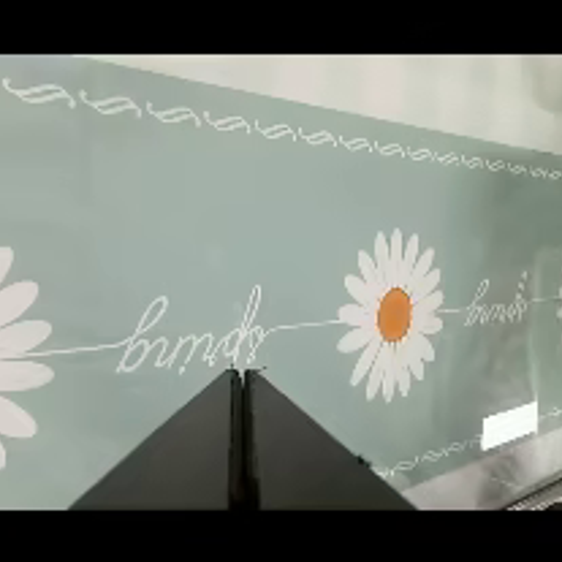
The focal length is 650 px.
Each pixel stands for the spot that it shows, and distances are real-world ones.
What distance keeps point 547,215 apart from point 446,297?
164 millimetres

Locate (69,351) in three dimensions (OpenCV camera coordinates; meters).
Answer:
(-0.097, 0.032, 0.294)

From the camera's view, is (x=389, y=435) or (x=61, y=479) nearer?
(x=61, y=479)

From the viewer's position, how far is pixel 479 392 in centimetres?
54.2

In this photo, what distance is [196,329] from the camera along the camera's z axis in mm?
343

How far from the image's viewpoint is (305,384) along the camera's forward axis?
40.2 cm

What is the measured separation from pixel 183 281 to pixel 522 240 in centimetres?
35.0

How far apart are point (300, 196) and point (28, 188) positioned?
0.163m

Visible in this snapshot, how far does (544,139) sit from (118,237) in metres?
0.423

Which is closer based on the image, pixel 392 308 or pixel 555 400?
pixel 392 308

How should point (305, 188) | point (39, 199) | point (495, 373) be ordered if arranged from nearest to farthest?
point (39, 199) → point (305, 188) → point (495, 373)

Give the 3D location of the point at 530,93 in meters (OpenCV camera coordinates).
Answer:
(0.209, -0.157, 0.559)

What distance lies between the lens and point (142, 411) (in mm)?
324

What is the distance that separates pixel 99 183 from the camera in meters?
0.299

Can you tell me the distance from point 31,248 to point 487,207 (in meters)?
0.371

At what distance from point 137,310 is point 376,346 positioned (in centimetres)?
18.9

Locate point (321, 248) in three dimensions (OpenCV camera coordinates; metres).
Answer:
(0.025, -0.020, 0.403)

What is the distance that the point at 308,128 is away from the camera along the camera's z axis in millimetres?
388

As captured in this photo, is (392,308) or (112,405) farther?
(392,308)

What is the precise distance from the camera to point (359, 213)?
425 millimetres

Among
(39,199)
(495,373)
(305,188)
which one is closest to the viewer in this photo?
(39,199)

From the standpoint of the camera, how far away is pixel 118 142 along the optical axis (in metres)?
0.304

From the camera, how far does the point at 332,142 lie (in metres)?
0.403
